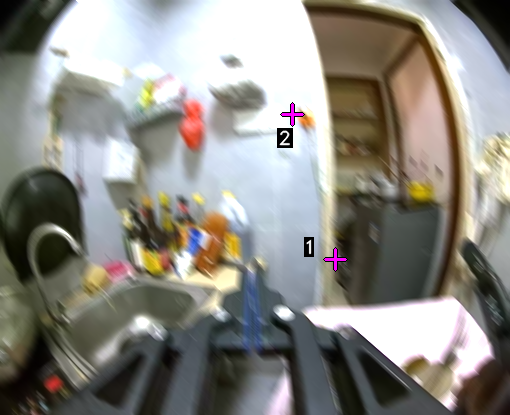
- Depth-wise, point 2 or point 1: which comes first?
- Point 2
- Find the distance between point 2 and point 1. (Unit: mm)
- 1307 mm
